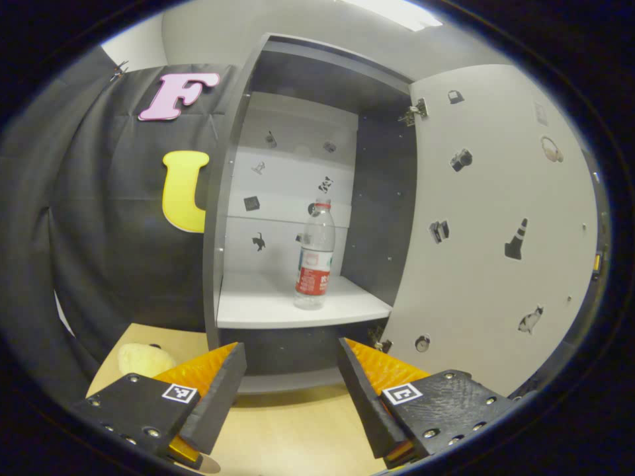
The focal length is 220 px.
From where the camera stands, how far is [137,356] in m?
0.30

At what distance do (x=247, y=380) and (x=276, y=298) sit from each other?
231 mm

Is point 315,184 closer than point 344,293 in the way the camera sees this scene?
No

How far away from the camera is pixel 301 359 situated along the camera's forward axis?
460 millimetres

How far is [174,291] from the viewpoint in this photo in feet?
1.94

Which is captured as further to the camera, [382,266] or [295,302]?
[382,266]

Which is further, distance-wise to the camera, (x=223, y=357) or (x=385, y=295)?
(x=385, y=295)

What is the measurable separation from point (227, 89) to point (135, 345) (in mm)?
1133

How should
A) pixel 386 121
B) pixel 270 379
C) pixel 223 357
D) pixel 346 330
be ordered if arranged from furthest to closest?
1. pixel 346 330
2. pixel 386 121
3. pixel 270 379
4. pixel 223 357

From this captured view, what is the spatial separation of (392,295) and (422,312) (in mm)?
109

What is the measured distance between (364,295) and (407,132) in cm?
46.6

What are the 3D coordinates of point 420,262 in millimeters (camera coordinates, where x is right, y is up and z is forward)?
(198, -52, 368)

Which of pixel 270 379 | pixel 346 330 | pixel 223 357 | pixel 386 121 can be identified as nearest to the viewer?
pixel 223 357

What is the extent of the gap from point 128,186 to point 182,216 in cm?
25.6

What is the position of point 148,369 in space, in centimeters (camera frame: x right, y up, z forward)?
(-38.0, -35.6, 27.6)

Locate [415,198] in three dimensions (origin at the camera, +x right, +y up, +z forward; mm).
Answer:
(205, 92, 402)

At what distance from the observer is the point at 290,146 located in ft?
1.88

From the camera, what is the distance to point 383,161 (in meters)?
0.51

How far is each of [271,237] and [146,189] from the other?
48.2cm

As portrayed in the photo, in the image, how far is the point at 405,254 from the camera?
419mm

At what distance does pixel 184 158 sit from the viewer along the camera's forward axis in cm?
57.5

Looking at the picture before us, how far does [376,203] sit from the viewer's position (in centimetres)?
53.6

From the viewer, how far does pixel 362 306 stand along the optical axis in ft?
1.44
